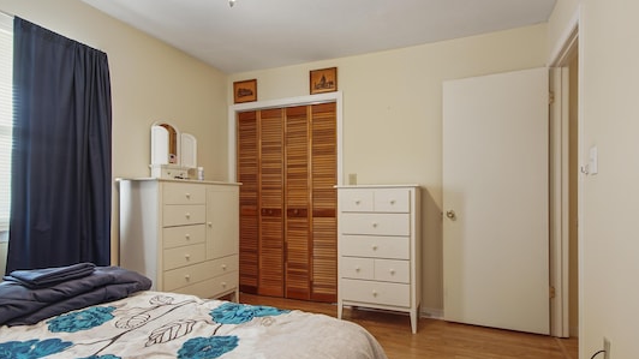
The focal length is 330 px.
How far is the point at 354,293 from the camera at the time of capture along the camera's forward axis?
276 centimetres

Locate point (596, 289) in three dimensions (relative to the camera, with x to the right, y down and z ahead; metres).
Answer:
(1.28, 0.51, 1.46)

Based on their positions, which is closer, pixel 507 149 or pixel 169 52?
pixel 507 149

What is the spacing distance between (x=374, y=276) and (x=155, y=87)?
2481 millimetres

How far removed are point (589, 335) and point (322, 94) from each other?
9.02ft

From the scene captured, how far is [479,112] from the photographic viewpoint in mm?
2612

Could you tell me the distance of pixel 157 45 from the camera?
9.88 ft

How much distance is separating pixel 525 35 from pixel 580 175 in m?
1.55

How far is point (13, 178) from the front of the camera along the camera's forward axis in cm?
203

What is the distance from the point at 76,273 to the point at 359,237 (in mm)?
1840

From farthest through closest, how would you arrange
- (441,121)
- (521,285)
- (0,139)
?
1. (441,121)
2. (521,285)
3. (0,139)

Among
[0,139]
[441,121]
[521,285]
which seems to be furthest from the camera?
[441,121]

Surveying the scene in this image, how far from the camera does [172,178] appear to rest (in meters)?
2.81

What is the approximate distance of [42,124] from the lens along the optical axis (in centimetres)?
216

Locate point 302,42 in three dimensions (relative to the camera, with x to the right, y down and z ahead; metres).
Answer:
(-0.15, -1.24, 3.01)

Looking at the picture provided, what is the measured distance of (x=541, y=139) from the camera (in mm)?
2416

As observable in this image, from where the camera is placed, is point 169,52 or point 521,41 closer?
point 521,41

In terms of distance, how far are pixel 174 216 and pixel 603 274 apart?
2643 millimetres

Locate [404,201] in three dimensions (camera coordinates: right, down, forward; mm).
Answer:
(673, 170, 2578)

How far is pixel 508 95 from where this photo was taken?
99.1 inches

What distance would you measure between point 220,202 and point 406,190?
1667 millimetres

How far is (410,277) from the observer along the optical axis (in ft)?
8.40

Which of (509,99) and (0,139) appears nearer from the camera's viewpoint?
(0,139)
